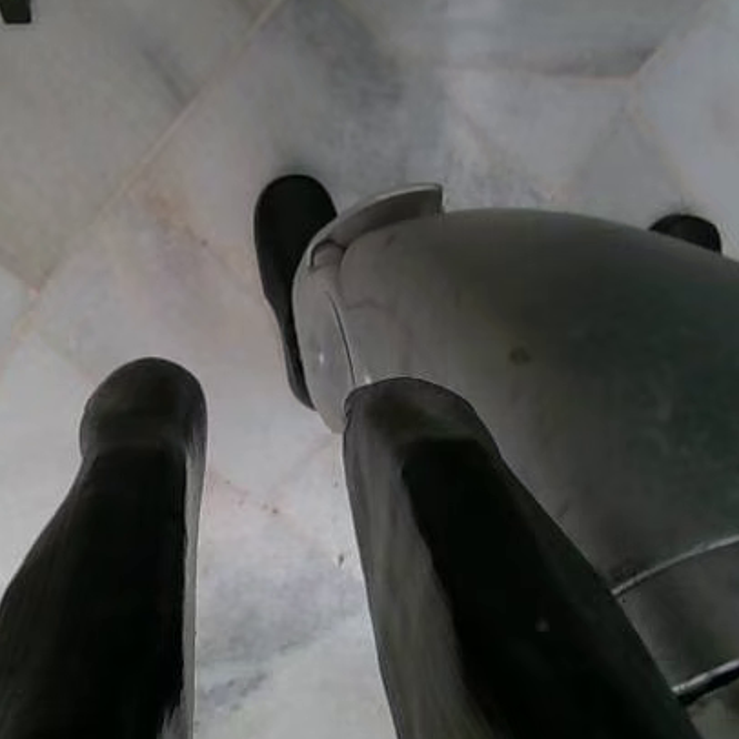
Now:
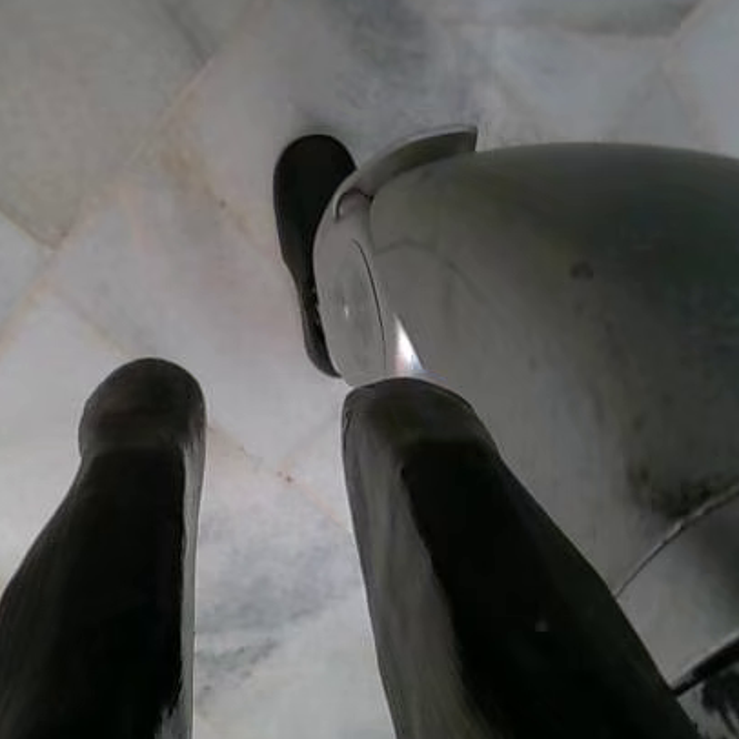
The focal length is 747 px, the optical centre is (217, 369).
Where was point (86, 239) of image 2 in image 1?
[70, 279]
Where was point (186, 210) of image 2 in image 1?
[168, 249]
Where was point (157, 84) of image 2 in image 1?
[138, 128]
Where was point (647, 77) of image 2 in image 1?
[611, 117]
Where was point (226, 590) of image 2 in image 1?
[214, 624]
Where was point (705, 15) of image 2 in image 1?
[664, 58]
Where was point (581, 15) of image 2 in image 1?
[547, 58]
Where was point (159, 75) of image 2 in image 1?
[140, 119]
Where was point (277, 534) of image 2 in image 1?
[263, 566]
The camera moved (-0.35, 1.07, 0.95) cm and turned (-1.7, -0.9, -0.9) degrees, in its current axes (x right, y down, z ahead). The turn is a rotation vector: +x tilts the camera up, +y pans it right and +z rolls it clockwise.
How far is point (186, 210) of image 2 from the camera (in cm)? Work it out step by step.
In image 1: (168, 249)
Lens distortion: small
Corrected for the turn = (168, 249) rotated by (1.7, 0.9, 0.9) degrees = (182, 226)
Disparity in y = 226 - 210 = 16 px
Pixels from centre = 226 - 369 = -143 px
Depth = (focal length × move down - pixels from centre × move ahead) / disparity = (747 × 1.07 - (-143) × 0.95) / 16 = (799.29 - (-135.85)) / 16 = 935.14 / 16 = 58.4 cm
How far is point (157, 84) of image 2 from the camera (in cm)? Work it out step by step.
In image 1: (138, 128)
Lens distortion: small
Corrected for the turn = (138, 128) rotated by (1.7, 0.9, 0.9) degrees = (153, 103)
Disparity in y = 103 - 84 = 19 px
Pixels from centre = 103 - 369 = -266 px
Depth = (focal length × move down - pixels from centre × move ahead) / disparity = (747 × 1.07 - (-266) × 0.95) / 19 = (799.29 - (-252.7)) / 19 = 1051.99 / 19 = 55.4 cm
